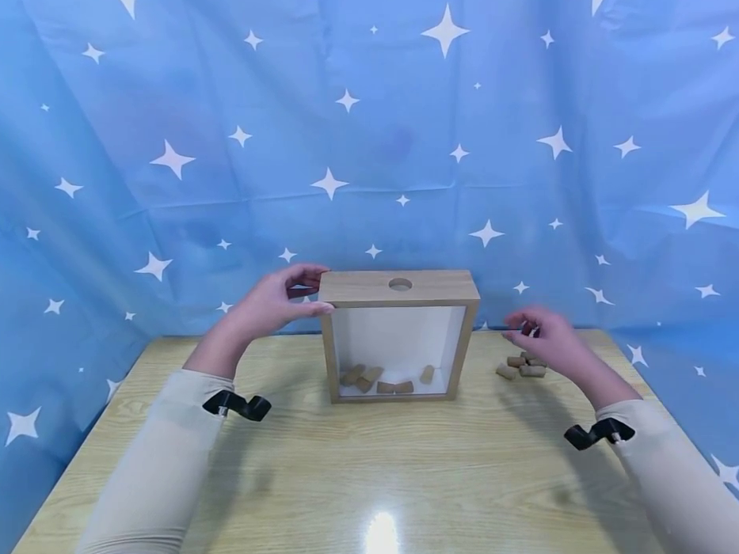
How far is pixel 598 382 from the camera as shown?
473mm

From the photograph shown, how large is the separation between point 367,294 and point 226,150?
0.333 meters

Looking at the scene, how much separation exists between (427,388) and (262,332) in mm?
336

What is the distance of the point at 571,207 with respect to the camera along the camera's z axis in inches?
24.79

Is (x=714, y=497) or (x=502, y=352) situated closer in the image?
(x=714, y=497)

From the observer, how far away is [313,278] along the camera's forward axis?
22.55 inches

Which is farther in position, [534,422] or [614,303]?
[614,303]

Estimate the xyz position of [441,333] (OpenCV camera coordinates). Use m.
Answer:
(0.129, 0.111, 0.661)

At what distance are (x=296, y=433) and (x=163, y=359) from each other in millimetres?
333

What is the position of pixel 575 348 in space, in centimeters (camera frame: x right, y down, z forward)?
(27.9, 10.8, 49.6)

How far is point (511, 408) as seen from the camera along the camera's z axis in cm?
66.2

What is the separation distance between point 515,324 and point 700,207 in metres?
0.317

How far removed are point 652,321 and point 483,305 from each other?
1.023ft

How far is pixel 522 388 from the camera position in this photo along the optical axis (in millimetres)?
692

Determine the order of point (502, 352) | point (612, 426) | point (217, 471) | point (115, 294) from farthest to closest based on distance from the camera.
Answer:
point (502, 352), point (115, 294), point (217, 471), point (612, 426)

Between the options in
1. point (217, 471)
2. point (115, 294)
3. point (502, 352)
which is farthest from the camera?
point (502, 352)

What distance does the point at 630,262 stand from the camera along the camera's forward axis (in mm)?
624

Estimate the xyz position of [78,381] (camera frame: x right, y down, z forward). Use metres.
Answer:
(-0.472, 0.190, 0.633)

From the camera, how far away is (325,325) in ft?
1.793

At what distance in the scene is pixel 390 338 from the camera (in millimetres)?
674

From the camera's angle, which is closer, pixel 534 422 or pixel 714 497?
pixel 714 497

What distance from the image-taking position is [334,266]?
0.727m

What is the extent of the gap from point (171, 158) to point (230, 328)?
32.0 cm
